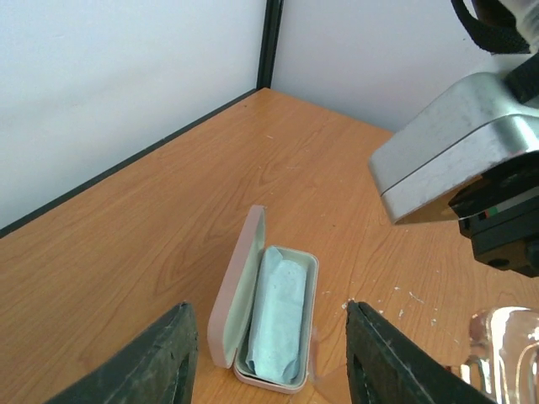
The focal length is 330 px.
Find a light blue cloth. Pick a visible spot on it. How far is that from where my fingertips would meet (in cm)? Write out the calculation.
Where the fingertips would meet: at (271, 323), depth ≈ 9.5 cm
Light blue cloth: at (278, 310), depth ≈ 35.6 cm
Ahead = object depth − fingertip depth = 35.6 − 9.5 = 26.1 cm
Right of the fingertips ≈ 1.1 cm
Down from the fingertips ≈ 8.2 cm
Straight-line distance = √(ahead² + right² + down²) = √(26.1² + 1.1² + 8.2²) = 27.4 cm
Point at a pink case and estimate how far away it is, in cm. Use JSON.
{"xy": [232, 307], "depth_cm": 27.6}
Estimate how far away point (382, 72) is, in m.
0.719
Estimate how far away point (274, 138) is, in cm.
64.5
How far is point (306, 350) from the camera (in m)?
0.321
